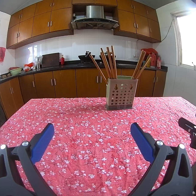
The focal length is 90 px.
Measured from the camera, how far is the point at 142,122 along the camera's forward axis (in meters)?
0.328

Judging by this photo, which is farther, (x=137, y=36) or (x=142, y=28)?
(x=137, y=36)

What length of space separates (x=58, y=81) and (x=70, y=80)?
0.643 ft

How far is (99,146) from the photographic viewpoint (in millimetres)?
232

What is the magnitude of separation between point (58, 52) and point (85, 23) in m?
0.849

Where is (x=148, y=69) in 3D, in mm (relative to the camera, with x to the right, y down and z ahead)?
(972, -555, 1539)

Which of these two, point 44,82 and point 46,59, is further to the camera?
point 46,59

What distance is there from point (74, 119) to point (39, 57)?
200.2 centimetres

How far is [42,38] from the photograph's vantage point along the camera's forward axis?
4.691 ft

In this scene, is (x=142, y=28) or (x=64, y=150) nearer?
(x=64, y=150)

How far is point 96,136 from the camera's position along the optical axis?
271mm

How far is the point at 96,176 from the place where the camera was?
147mm

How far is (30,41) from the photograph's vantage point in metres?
1.392

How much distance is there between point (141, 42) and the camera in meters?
1.868

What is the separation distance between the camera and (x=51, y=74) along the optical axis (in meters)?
1.366

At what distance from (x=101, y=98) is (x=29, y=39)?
6.421ft

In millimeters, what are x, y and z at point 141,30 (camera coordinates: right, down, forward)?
(944, -1426, 1434)
